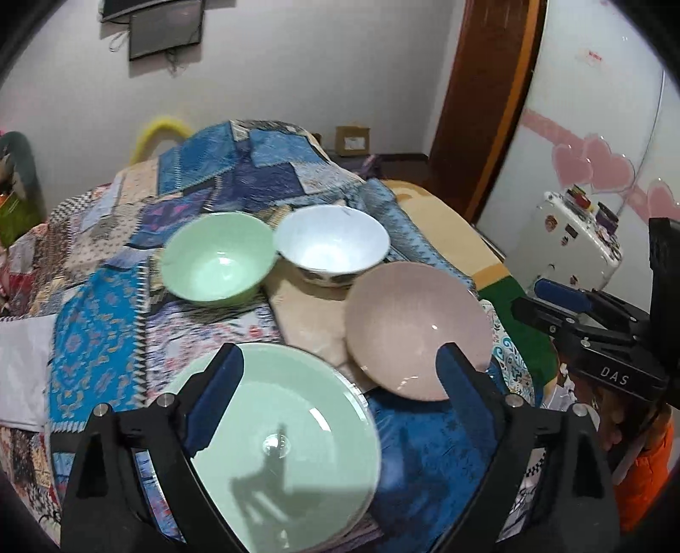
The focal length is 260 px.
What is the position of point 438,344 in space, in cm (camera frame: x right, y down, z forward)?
(11.0, 7.8, 27.2)

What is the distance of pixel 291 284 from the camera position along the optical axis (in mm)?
318

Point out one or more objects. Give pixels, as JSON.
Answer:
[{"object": "patchwork cloth", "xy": [97, 340]}]

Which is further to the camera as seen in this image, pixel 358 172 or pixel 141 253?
pixel 358 172

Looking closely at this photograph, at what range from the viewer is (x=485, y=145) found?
160.8 centimetres

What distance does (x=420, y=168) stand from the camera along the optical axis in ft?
7.11

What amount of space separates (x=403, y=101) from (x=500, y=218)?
1.24 metres

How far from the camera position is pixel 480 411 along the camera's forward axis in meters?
0.07

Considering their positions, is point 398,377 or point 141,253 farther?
point 141,253

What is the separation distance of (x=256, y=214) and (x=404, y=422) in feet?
1.13

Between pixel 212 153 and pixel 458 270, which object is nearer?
pixel 458 270

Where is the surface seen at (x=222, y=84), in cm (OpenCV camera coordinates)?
(-65.9, -105.4, 105.0)

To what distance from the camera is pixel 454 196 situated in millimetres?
1928

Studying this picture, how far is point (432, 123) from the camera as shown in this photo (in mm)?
1978

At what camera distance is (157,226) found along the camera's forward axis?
385mm

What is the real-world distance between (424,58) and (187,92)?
1.72 m

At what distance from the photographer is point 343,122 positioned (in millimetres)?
1633

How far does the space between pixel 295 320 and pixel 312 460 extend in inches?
5.61
